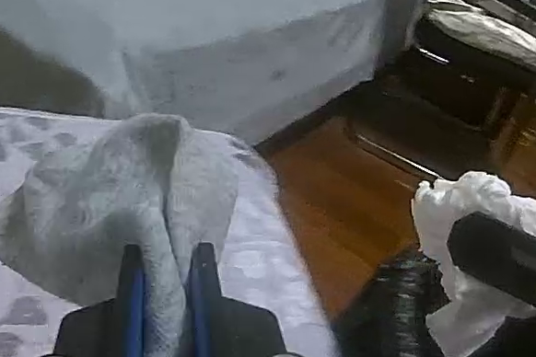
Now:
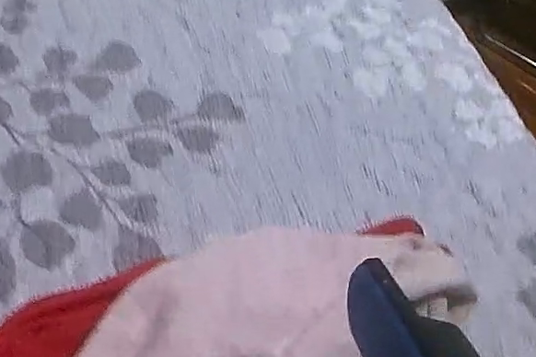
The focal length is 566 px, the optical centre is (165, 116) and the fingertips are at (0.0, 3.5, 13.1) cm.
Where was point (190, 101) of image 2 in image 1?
[2, 307]
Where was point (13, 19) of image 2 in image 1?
out of view
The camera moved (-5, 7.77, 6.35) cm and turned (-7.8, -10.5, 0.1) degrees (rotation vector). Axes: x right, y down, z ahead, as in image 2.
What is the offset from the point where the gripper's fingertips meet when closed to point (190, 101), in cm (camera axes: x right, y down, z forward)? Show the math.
Match in image 1: (2, 307)
Lens distortion: too large to triangulate
Depth: about 28.1 cm
Right of the camera = (x - centre x) * depth / focal length = (190 - 165) * 28.1 / 566 = 1.2 cm
Down from the camera = (y - centre y) * depth / focal length = (101 - 116) * 28.1 / 566 = -0.7 cm
Offset = (right, down, depth) - fingertips = (1.2, -0.7, 28.1) - (0.0, 3.5, 13.1) = (1.2, -4.2, 15.0) cm
Would closing now pinch that exact spot? no
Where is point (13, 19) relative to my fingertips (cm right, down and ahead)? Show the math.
Match in image 1: out of view, so can't triangulate
Depth: about 31.2 cm
Right of the camera: about -8.7 cm
Down from the camera: about -5.5 cm
Offset = (right, down, depth) - fingertips = (-8.7, -5.5, 31.2) - (0.0, 3.5, 13.1) = (-8.7, -9.0, 18.1) cm
Would closing now pinch that exact spot? no
